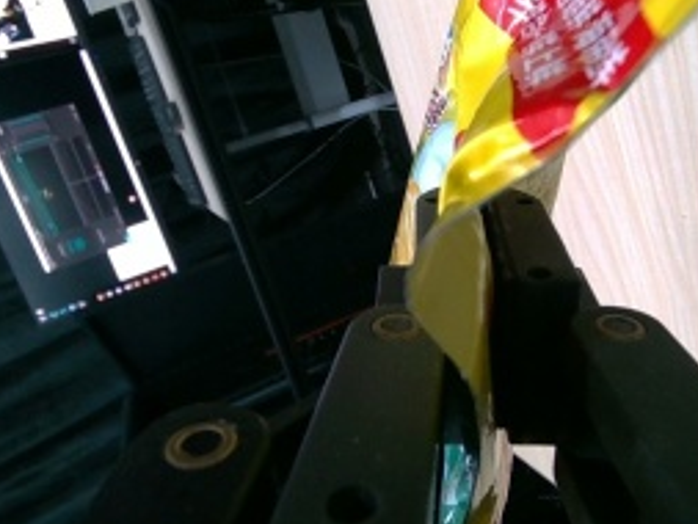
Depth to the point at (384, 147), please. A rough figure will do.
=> 2.1 m
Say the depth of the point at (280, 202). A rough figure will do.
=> 2.1 m
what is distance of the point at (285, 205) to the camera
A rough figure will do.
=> 2.1 m
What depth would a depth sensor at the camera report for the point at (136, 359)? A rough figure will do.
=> 1.9 m
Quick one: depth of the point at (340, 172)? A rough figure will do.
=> 2.1 m
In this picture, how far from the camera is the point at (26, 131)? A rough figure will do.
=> 1.6 m
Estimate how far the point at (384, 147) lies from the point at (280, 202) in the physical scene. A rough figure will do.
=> 0.4 m
